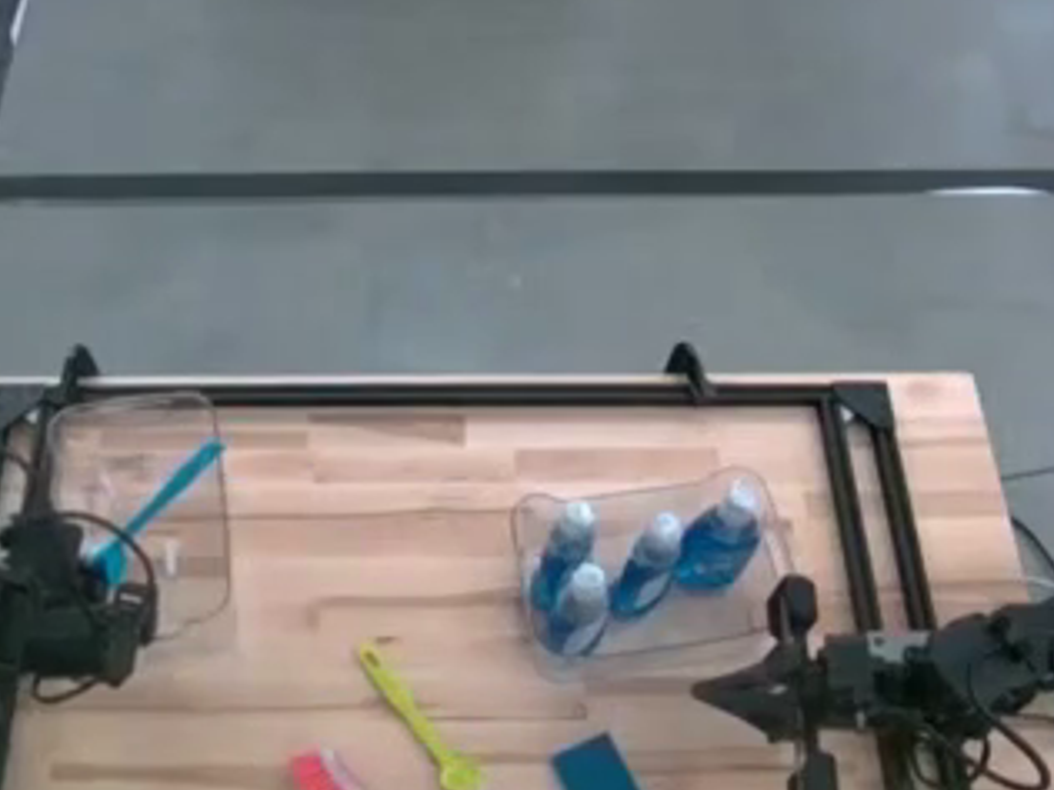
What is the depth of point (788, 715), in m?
0.818
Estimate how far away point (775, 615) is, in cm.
90.9
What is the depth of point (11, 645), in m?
0.795
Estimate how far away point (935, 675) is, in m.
0.773
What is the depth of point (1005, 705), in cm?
80.7
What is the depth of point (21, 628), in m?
0.803
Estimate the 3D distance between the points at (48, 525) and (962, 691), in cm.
71.4
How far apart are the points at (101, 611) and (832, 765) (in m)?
0.566
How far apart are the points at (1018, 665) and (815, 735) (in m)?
0.150
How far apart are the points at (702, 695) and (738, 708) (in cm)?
3.0
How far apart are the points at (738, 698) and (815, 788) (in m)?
0.089
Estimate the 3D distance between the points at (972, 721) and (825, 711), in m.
0.168
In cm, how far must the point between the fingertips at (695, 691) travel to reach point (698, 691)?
0.6
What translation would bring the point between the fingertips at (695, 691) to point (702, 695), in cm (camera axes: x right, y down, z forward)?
0.3, 0.2, -0.7
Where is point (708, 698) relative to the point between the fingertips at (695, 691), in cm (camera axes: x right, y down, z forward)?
0.9, 0.4, -0.7
